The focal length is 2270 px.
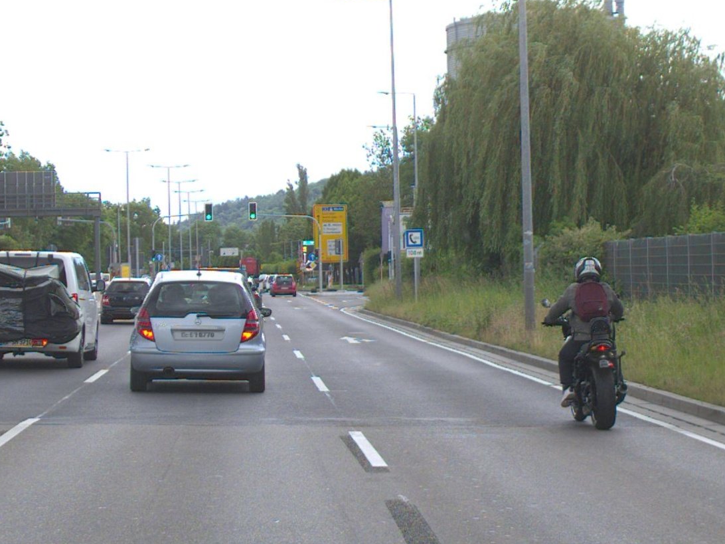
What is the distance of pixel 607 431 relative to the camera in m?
22.5

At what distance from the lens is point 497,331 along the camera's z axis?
50.1 m

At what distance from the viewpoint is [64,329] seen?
33923 mm

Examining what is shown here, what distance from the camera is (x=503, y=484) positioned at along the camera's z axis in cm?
1684

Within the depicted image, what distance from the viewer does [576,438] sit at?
2156 centimetres

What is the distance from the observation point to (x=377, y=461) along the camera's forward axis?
61.3 feet

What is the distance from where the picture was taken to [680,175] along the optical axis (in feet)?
254

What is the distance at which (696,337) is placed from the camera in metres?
35.9

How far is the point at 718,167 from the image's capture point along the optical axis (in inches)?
3029

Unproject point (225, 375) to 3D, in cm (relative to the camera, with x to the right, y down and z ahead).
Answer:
(-171, 128, 2833)
